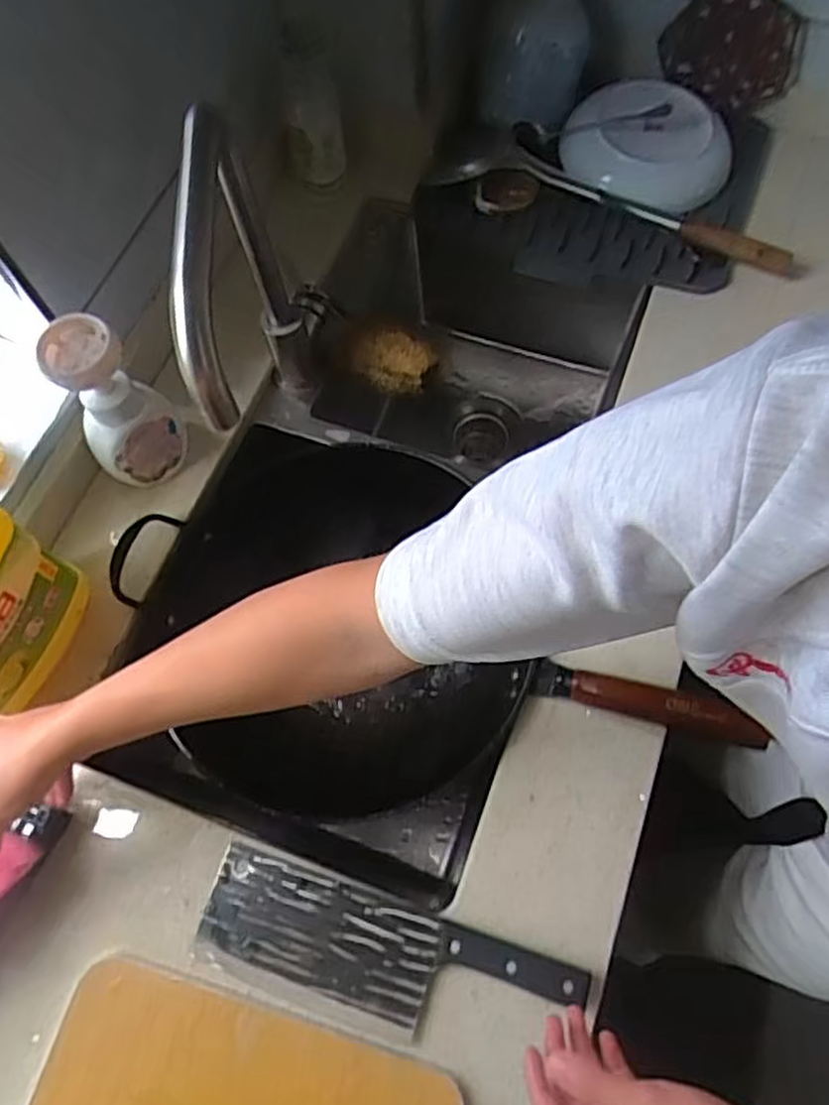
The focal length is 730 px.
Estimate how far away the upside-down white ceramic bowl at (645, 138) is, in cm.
82.9
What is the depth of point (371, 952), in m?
0.532
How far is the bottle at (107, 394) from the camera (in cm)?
64.6
